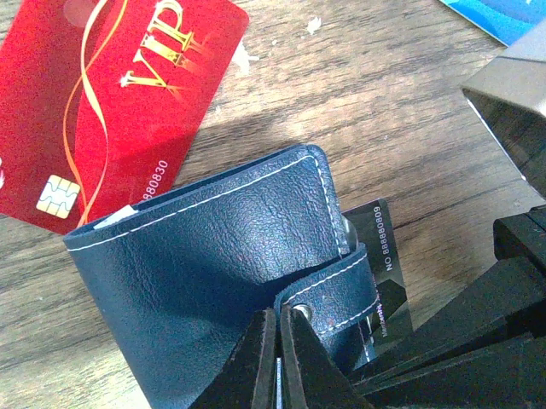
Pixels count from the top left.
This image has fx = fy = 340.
Depth of the spot at pixel 180,192 from the viewer, in millimetres?
94 mm
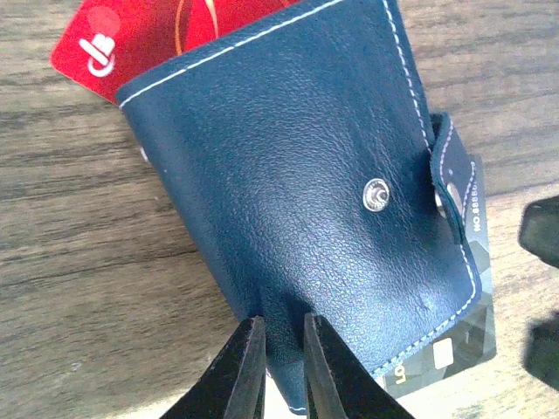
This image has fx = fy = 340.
Depth of the spot at pixel 449,288 from the viewer, in millimetres?
106 mm
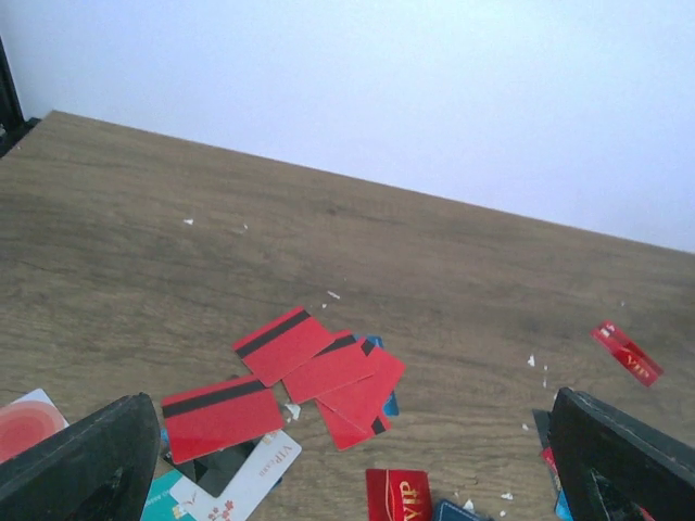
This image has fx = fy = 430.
Depth of the spot at pixel 79,200 from the viewer, in millimetres?
457 mm
